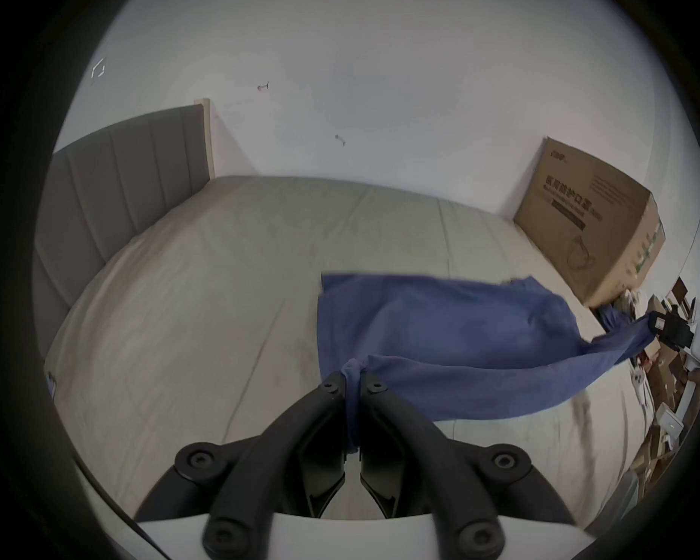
3D dist the spot at (214, 372) to the spot at (495, 360) (m) ... 0.409
depth at the spot at (469, 227) (m) ... 0.650
nearer the camera, the spot at (214, 372) or the spot at (318, 297) ... spot at (214, 372)
measured depth of the spot at (404, 433) (m) ... 0.057
the spot at (495, 360)/the spot at (449, 150) farther from lens ... spot at (449, 150)
viewer distance to the spot at (196, 289) (m) ... 0.314
Distance (the spot at (318, 297), the spot at (469, 227)) (m) ... 0.598
